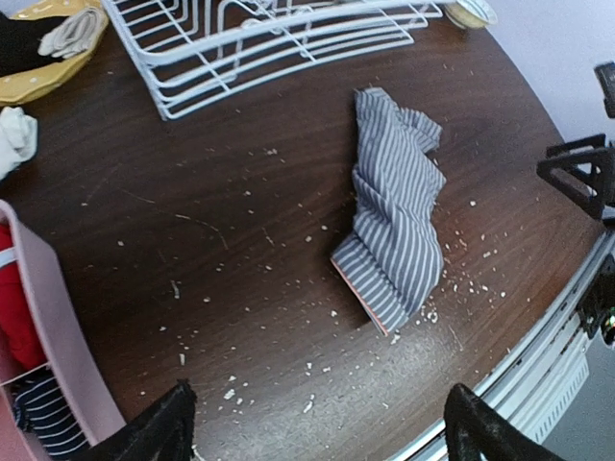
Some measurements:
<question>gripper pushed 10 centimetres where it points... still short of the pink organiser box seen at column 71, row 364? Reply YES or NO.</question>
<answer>NO</answer>
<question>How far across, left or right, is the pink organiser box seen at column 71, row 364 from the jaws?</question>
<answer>left by 163 millimetres</answer>
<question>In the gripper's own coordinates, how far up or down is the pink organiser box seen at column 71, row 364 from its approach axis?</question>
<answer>down by 55 millimetres</answer>
